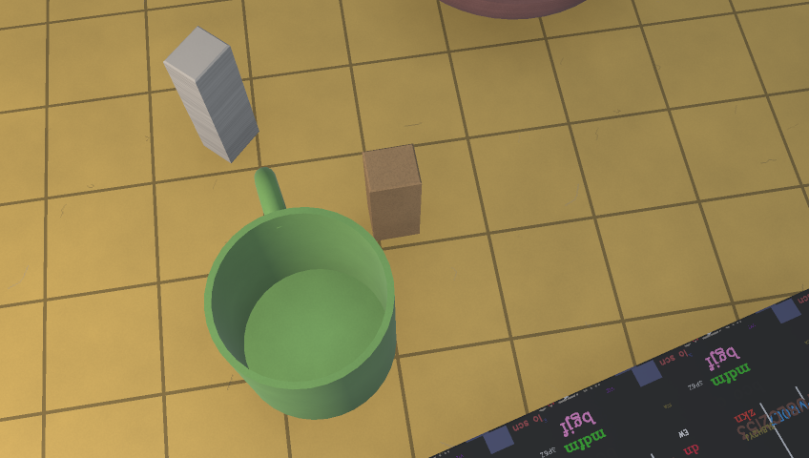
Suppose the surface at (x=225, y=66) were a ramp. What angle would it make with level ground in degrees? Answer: 90
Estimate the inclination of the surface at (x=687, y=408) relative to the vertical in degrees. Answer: 90
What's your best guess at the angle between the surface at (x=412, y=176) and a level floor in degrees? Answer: 0
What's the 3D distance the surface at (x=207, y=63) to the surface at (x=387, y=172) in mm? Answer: 96
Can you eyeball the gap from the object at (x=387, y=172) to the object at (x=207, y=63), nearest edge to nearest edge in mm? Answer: 76
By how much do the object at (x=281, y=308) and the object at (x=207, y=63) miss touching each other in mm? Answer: 37
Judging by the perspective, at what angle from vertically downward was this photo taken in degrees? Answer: 22
